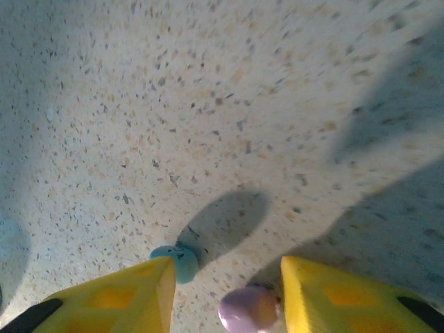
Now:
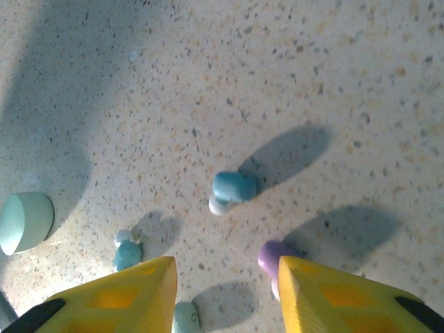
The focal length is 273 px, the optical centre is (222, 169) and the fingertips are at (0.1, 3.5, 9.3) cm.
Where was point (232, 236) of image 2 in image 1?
[183, 313]
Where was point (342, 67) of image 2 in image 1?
[267, 122]
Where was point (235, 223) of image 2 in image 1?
[184, 298]
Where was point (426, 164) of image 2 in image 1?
[373, 231]
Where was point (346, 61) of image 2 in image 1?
[270, 114]
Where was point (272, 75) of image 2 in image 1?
[194, 132]
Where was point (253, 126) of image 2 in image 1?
[184, 191]
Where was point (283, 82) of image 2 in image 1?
[207, 141]
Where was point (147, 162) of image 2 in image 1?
[84, 232]
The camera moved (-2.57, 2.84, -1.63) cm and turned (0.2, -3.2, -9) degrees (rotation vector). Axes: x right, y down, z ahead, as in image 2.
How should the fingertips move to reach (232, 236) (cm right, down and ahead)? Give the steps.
Match in image 1: (183, 313)
Lens distortion: small
Corrected for the turn = (183, 313) rotated by (-0.2, 3.2, 9) degrees = (176, 306)
Parallax in y = 306 - 236 = 70 px
Pixels from centre = 306 - 169 = 137 px
Depth = (focal length · move down - pixels from centre · move ahead) / parallax = (273 · 2.84 - 137 · (-1.63)) / 70 = (775.32 - (-223.31)) / 70 = 998.63 / 70 = 14.3 cm
Right of the camera = (x - centre x) · depth / focal length = (232 - 222) · 14.3 / 273 = 0.5 cm
Down from the camera = (y - centre y) · depth / focal length = (236 - 169) · 14.3 / 273 = 3.5 cm
From the fingertips = (right, down, depth) - fingertips = (0.5, 3.5, 14.3) - (0.1, 3.5, 9.3) = (0.4, 0.0, 5.0) cm
If I closed now, would that point be between the fingertips? no
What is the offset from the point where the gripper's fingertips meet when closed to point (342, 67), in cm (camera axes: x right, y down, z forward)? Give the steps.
Match in image 1: (267, 122)
Lens distortion: small
Corrected for the turn = (267, 122) rotated by (-0.2, 3.2, 9) degrees = (290, 131)
Parallax in y = 131 - 67 = 64 px
Pixels from centre = 131 - 169 = -38 px
Depth = (focal length · move down - pixels from centre · move ahead) / parallax = (273 · 2.84 - (-38) · (-1.63)) / 64 = (775.32 - 61.94) / 64 = 713.38 / 64 = 11.1 cm
Right of the camera = (x - centre x) · depth / focal length = (342 - 222) · 11.1 / 273 = 4.9 cm
Down from the camera = (y - centre y) · depth / focal length = (67 - 169) · 11.1 / 273 = -4.1 cm
From the fingertips = (right, down, depth) - fingertips = (4.9, -4.1, 11.1) - (0.1, 3.5, 9.3) = (4.8, -7.6, 1.8) cm
If I closed now, would that point be between the fingertips? no
